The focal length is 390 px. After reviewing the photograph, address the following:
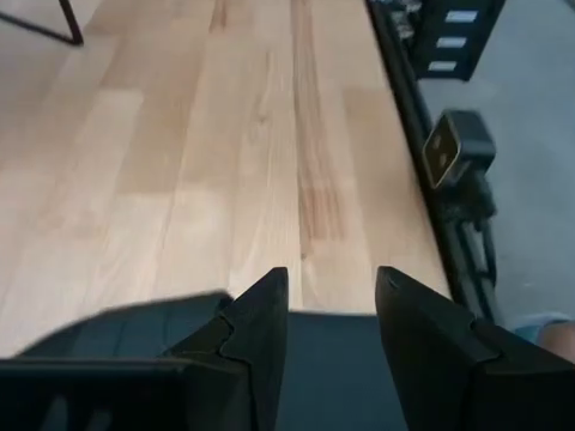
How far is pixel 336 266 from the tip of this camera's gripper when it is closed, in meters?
0.158

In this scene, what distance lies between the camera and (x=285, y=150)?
0.334 meters

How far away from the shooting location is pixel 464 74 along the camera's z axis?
0.697 m

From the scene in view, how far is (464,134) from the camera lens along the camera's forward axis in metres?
0.264

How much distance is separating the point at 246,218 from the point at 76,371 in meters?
0.252

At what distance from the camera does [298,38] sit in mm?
451

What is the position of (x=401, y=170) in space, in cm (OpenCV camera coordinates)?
(9.6, -3.8, 32.6)

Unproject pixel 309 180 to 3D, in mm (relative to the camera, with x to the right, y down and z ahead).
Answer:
(18, -28, 313)

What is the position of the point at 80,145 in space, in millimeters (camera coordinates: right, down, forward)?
(-174, -59, 326)

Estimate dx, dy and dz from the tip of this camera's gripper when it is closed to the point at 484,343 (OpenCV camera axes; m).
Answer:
(0.022, 0.001, -0.046)

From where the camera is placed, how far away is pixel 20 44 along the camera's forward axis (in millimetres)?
417

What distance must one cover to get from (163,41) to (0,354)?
13.72 inches

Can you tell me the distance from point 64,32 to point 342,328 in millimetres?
450

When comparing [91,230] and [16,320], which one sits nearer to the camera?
[16,320]

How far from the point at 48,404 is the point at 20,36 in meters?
0.524

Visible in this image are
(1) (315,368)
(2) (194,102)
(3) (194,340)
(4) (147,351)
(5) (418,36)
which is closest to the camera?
(3) (194,340)

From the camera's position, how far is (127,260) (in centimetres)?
26.0

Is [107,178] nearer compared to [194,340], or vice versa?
[194,340]

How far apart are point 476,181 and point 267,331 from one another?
0.727ft

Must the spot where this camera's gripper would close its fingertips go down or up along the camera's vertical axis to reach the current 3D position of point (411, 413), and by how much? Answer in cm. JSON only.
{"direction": "down", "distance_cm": 2.2}

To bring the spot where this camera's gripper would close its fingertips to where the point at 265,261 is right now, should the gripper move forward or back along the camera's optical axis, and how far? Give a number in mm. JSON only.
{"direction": "forward", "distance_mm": 155}

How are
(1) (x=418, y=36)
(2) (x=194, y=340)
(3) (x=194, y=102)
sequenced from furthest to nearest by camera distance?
(1) (x=418, y=36)
(3) (x=194, y=102)
(2) (x=194, y=340)

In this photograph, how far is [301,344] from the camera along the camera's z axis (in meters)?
0.201

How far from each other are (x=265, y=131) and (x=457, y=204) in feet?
0.565

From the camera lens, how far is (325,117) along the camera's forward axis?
1.193ft

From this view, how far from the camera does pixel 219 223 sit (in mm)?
283
